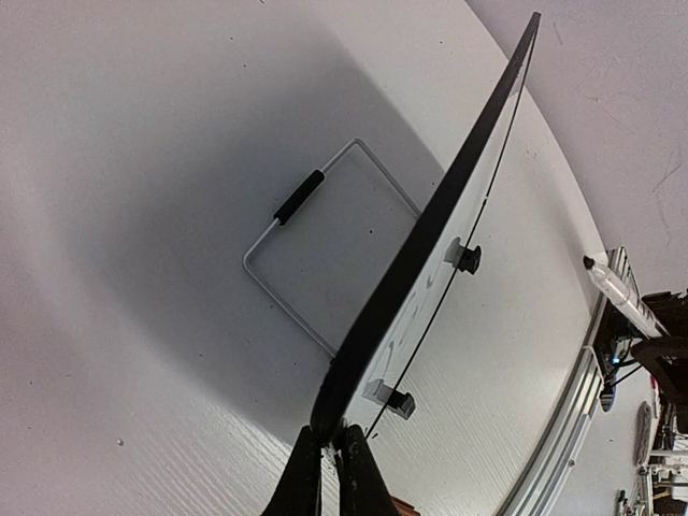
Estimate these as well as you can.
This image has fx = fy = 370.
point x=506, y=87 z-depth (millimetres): 112
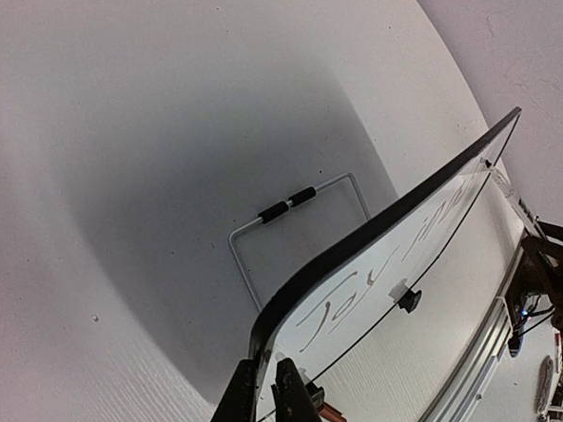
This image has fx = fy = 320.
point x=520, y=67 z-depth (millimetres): 506
